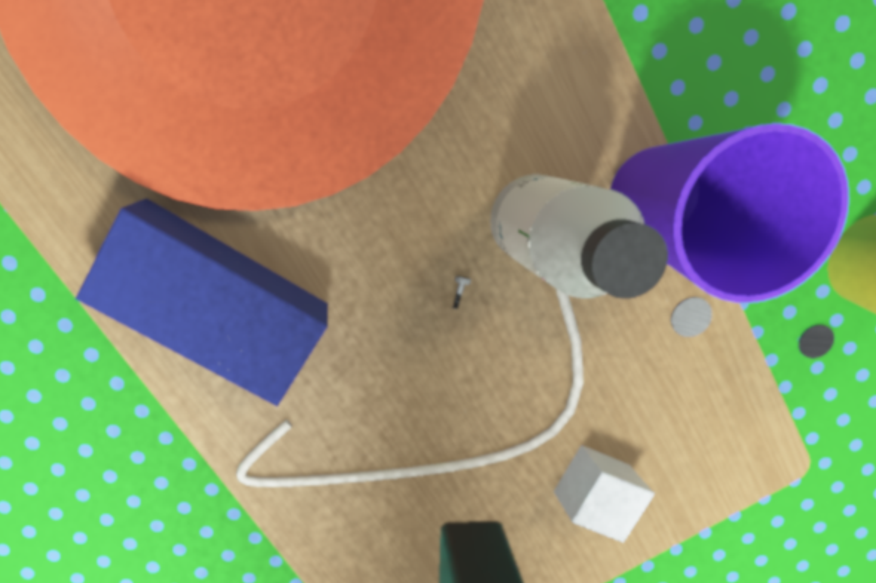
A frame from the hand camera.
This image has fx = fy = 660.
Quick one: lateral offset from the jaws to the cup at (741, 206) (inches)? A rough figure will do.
right: 9
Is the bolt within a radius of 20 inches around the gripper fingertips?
Yes
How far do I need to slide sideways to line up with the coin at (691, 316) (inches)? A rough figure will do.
right: 9
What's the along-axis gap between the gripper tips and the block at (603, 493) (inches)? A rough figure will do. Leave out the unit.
10
